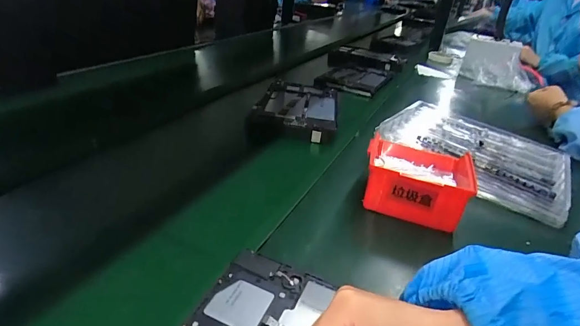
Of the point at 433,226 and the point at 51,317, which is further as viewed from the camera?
the point at 433,226

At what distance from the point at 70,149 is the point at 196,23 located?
2.798 ft

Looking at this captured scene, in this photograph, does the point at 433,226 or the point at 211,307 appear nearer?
the point at 211,307

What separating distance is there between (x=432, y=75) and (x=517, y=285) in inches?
37.77

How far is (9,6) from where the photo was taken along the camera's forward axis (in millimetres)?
673

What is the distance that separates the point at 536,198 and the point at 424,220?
17.8cm

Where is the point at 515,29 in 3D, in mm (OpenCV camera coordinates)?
(1099, -654, 1706)

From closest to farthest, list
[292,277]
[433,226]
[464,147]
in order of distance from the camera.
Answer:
[292,277]
[433,226]
[464,147]

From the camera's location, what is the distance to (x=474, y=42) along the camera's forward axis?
1.172 meters

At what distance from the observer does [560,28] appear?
1418mm

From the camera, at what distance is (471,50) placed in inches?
45.51

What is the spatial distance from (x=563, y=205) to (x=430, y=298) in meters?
0.336

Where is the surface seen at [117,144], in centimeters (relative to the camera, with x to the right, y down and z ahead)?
(-33.8, -3.7, 68.2)

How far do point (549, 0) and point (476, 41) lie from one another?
75.0cm

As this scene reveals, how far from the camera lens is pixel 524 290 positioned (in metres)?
0.226

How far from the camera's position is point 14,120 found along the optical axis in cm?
59.1

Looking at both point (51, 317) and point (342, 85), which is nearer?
point (51, 317)

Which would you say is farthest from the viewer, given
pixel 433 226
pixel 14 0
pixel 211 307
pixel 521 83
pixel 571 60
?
pixel 571 60

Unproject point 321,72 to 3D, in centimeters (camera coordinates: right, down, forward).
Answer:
(10.2, -29.5, 112.7)

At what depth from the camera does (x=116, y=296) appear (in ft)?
1.034

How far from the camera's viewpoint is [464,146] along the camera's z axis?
0.588 metres

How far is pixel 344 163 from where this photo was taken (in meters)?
0.535

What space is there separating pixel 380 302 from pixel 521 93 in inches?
40.53
